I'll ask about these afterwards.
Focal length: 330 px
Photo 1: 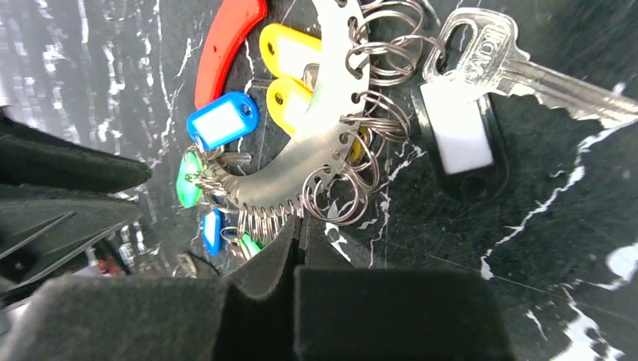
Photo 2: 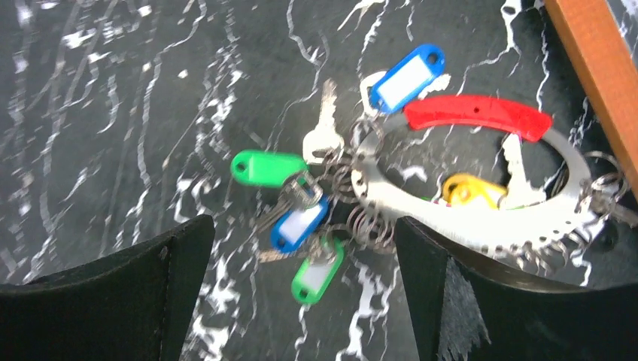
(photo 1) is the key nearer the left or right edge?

right

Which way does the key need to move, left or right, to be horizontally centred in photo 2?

left

